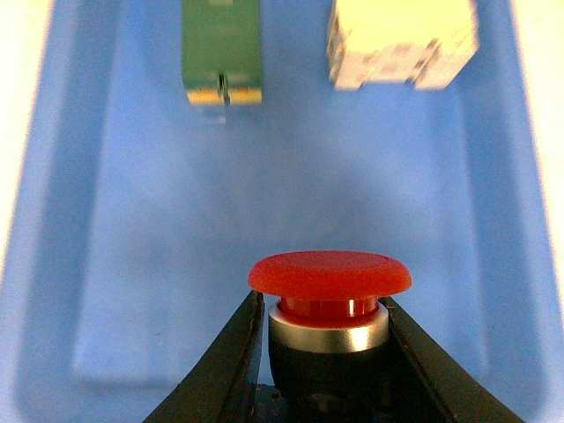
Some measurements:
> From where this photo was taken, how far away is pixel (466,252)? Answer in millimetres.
Maybe 207mm.
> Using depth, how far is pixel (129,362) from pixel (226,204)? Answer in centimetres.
Roughly 9.8cm in a straight line.
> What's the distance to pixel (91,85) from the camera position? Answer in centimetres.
Somewhere near 19.8cm.
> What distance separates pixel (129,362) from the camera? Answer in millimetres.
Looks like 182mm.
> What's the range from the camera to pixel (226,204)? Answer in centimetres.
Depth: 20.5cm.
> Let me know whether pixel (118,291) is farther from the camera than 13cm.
yes
